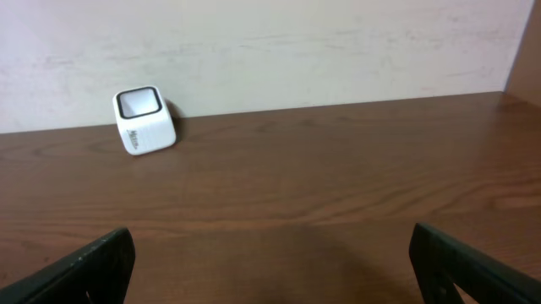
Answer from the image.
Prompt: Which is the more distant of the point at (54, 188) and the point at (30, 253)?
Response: The point at (54, 188).

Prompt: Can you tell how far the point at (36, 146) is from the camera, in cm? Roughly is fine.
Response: 55 cm.

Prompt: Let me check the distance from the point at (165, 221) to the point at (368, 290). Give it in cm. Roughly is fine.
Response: 24 cm.

